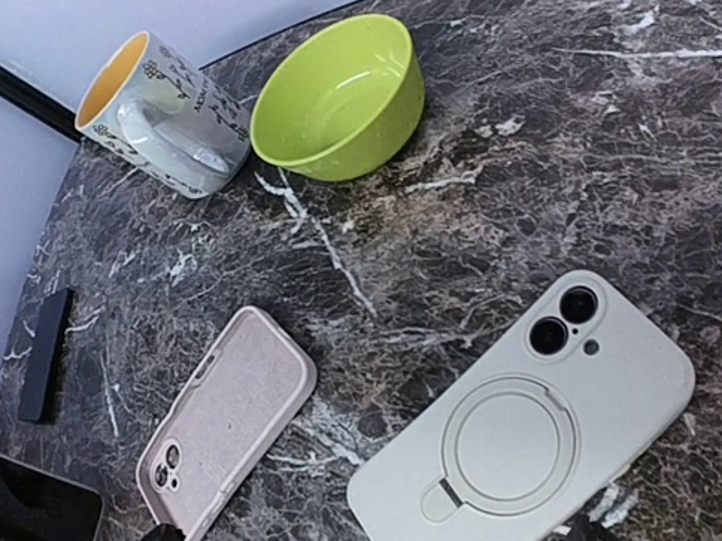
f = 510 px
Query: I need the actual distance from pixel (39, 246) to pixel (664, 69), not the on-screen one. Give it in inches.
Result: Roughly 28.7 inches in a straight line.
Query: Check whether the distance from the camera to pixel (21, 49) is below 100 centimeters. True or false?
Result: true
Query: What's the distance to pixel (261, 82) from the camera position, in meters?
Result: Roughly 0.427 meters.
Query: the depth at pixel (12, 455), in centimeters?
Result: Pixel (12, 455) sits about 46.0 centimeters away.
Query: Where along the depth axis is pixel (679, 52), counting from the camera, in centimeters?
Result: Somewhere near 22.1 centimeters.
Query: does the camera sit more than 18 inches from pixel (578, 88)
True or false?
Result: false
